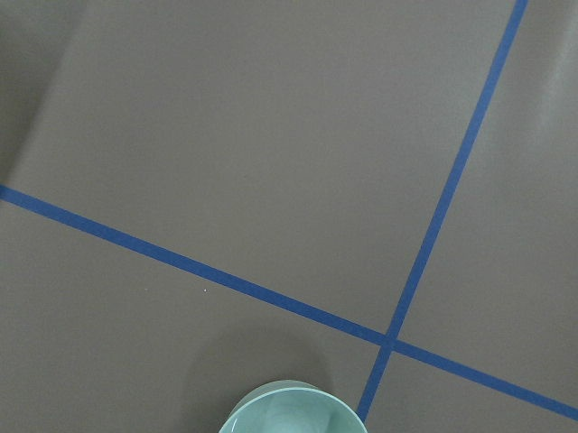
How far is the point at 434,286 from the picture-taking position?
353 millimetres

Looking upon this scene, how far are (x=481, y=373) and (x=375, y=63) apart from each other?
27.7cm

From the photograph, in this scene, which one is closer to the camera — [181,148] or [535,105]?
[181,148]

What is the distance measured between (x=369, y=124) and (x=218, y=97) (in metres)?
0.124

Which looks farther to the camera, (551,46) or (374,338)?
(551,46)

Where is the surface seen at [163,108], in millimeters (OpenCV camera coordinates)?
(-96, -85, 323)

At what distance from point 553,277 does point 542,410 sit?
0.117 meters

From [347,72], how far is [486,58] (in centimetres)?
12.5

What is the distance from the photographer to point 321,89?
1.119ft

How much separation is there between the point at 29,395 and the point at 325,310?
0.754ft

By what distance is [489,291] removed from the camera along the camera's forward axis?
359 mm

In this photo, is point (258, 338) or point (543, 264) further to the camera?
point (543, 264)

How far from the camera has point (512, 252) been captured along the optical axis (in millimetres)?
363

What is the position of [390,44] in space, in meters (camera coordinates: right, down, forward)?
(0.084, -0.145, 0.350)

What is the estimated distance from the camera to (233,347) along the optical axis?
0.329 metres

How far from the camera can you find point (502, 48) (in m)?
0.364

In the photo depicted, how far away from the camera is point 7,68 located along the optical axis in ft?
1.008

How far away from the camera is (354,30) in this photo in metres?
0.345

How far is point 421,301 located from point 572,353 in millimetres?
150

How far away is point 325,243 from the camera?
0.340 m

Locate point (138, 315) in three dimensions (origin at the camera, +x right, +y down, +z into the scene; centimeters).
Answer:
(-11.4, 7.3, 31.9)
